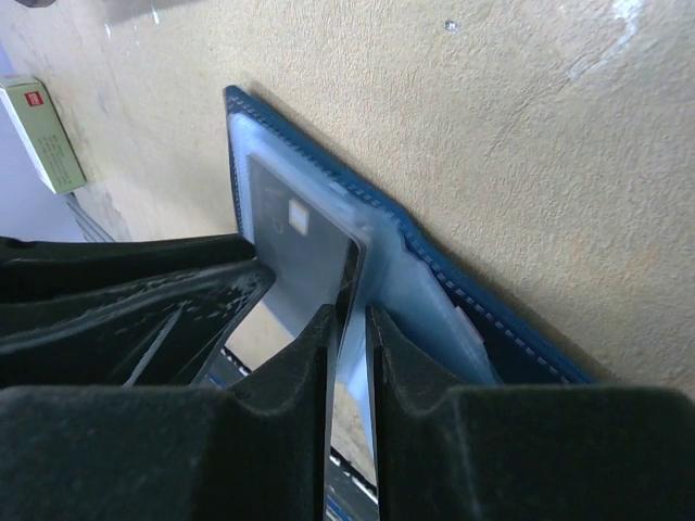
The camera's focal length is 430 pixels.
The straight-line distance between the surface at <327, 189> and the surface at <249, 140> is 0.041 m.
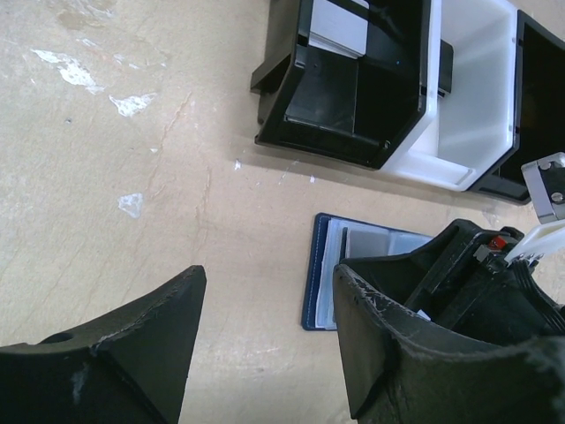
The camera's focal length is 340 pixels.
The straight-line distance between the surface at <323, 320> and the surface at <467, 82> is 0.289 m.
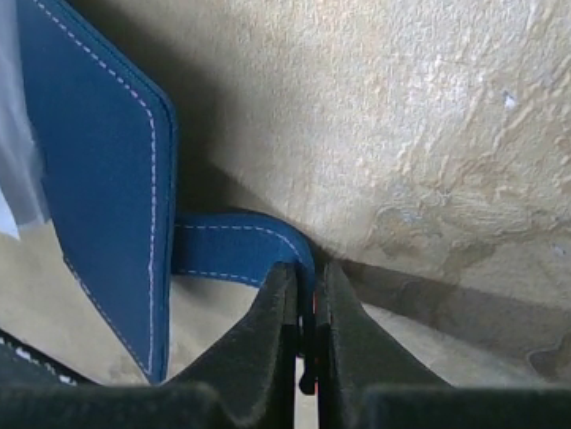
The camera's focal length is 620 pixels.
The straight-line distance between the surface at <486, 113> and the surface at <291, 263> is 0.058 m.
